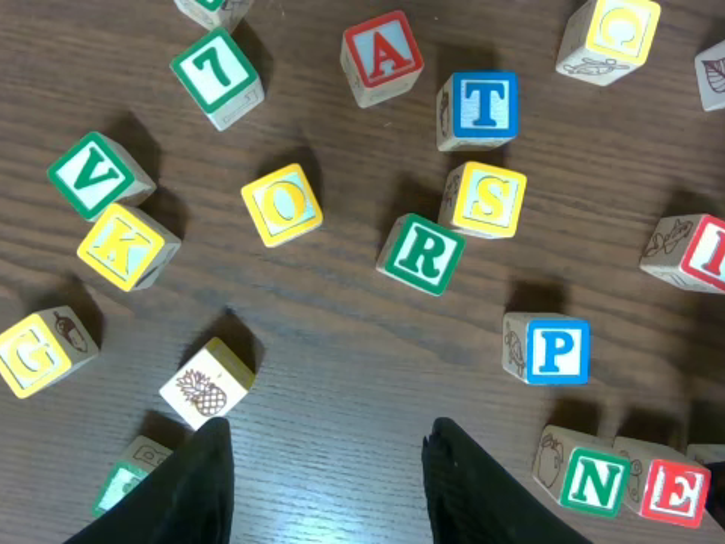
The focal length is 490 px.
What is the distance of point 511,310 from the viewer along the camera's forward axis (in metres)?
0.264

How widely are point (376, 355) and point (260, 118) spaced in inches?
5.35

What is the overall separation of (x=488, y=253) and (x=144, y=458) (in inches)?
7.89

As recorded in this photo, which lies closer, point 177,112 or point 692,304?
point 177,112

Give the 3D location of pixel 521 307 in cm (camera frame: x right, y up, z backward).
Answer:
(8.3, -1.9, -26.5)

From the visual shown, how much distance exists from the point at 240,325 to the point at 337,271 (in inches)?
2.25

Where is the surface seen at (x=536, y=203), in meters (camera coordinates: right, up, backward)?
(0.090, 0.036, -0.263)

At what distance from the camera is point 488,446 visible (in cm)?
26.6

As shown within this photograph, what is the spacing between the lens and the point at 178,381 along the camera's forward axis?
0.716ft

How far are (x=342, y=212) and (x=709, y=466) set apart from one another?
0.219m

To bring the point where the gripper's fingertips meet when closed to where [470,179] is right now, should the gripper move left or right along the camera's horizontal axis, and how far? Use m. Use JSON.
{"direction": "right", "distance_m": 0.057}

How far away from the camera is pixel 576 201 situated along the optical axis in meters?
0.265

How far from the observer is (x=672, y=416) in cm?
27.6

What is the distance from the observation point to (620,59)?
235 mm

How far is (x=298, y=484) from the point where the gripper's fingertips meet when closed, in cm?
18.1

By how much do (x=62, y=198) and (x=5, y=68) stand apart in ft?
0.234

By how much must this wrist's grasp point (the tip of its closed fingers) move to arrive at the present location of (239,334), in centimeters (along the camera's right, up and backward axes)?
(-5.6, 0.1, -15.5)

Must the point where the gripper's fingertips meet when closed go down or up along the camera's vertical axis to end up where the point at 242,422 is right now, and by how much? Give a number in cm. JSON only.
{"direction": "down", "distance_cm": 4.5}

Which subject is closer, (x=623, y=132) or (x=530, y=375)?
(x=530, y=375)

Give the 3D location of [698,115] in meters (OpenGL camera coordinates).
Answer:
(0.176, 0.082, -0.270)

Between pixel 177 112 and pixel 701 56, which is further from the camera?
pixel 701 56

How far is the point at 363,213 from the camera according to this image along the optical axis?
0.254m

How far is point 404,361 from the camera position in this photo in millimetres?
259

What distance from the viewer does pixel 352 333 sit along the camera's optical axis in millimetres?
256

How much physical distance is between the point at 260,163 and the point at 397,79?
0.259 ft
